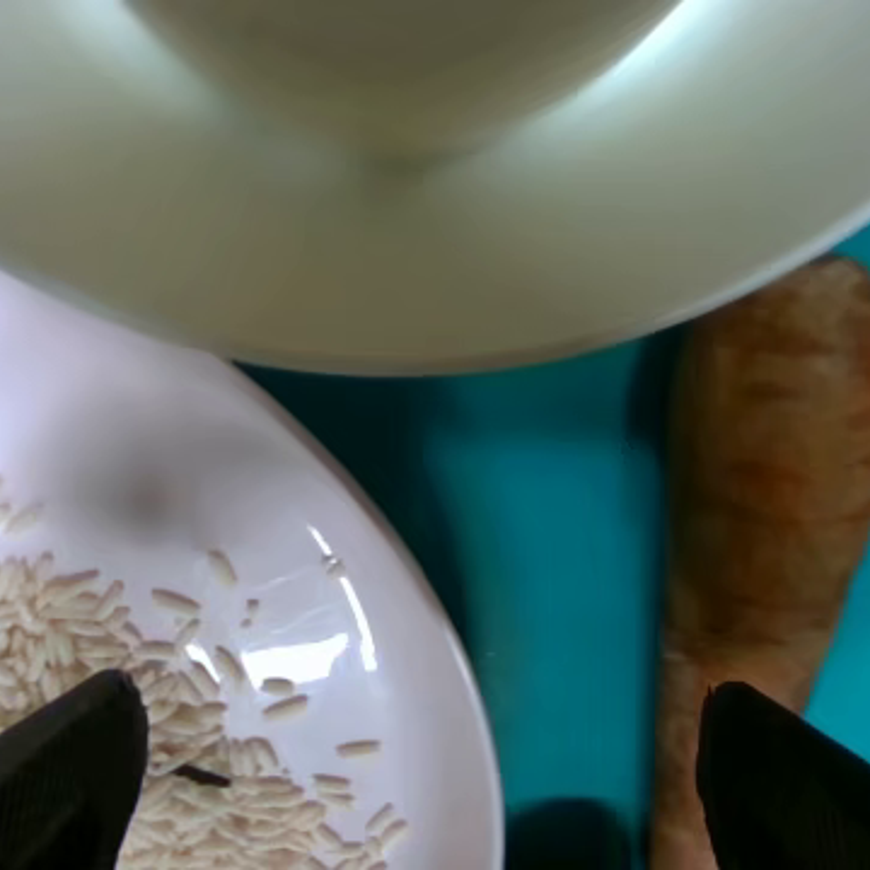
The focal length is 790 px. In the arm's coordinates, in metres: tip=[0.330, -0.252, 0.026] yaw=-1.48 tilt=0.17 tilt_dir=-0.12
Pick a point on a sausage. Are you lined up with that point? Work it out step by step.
Sausage: pixel (786, 399)
Spot straight below the gripper: (413, 631)
Gap right in the picture ~ 0.042 m
Gap up in the picture ~ 0.038 m
Picture right, in the arm's axes = (cos(yaw), sin(yaw)) = (cos(-1.48), sin(-1.48)) = (0.091, -0.996)
Picture up, in the arm's axes = (-sin(yaw), cos(yaw)) = (0.996, 0.091)
Move = gap right * picture right + gap up * picture up = 0.042 * (0.091, -0.996) + 0.038 * (0.996, 0.091) = (0.042, -0.038) m
Goal = tip + move = (0.330, -0.252) + (0.042, -0.038) = (0.372, -0.290) m
Distance to move = sqrt(0.042**2 + (-0.038)**2) = 0.057 m
Lined up (within 0.02 m)? 0.057 >= 0.02, so no
